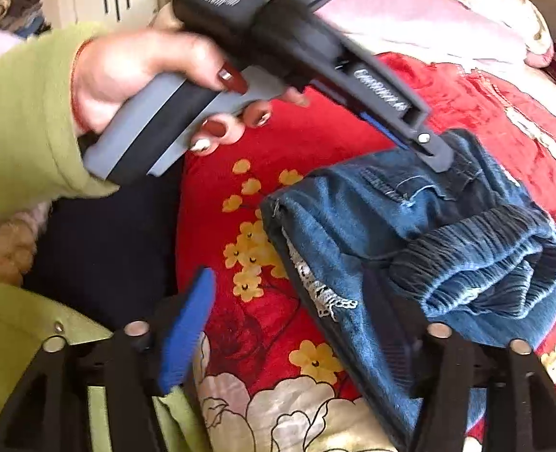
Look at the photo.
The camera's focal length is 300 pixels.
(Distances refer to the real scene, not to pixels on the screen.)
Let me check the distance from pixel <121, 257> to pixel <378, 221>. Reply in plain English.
They're about 19.4 centimetres apart.
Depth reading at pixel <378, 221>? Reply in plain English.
Around 15.4 centimetres.
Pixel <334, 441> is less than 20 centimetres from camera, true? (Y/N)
Y
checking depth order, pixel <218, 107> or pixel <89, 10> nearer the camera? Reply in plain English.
Pixel <218, 107>, by the look of it.
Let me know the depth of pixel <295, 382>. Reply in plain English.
Somewhere near 15.2 centimetres.
